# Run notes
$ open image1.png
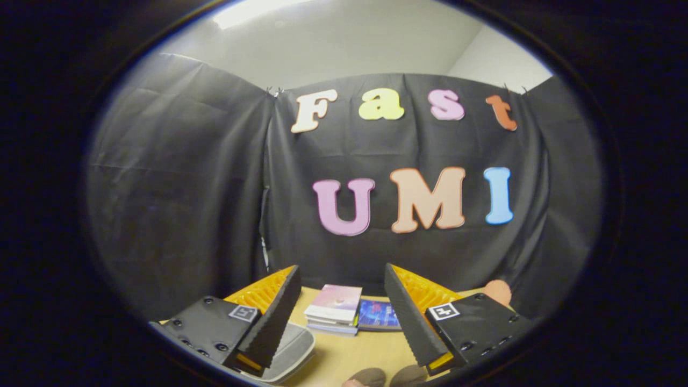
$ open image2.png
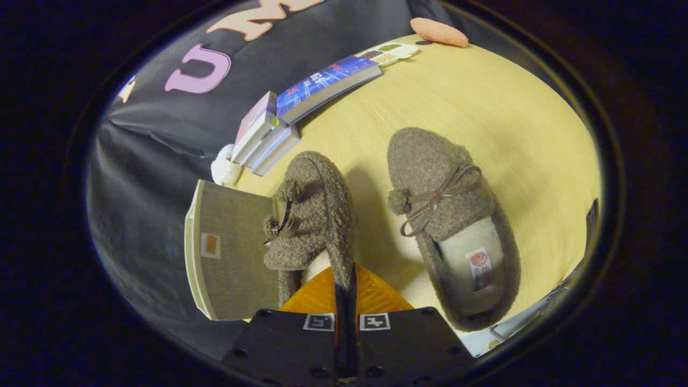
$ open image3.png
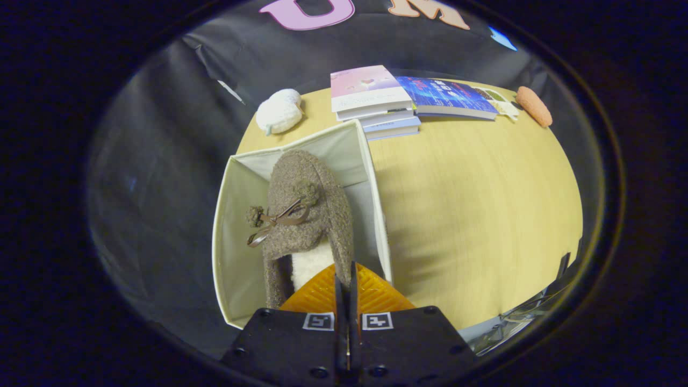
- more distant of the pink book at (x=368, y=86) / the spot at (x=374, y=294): The pink book at (x=368, y=86)
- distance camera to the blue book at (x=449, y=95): 30.8 centimetres
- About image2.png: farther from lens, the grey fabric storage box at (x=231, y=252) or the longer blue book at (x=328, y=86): The longer blue book
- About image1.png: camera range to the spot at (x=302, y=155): 94.8 centimetres
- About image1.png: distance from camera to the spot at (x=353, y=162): 86.5 centimetres
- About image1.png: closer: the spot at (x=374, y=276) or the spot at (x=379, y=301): The spot at (x=379, y=301)
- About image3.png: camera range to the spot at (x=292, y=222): 13.0 centimetres
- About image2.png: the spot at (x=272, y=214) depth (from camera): 34.6 centimetres
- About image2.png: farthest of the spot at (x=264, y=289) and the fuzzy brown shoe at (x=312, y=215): The spot at (x=264, y=289)
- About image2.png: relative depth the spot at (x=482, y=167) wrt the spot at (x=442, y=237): 4.0 centimetres
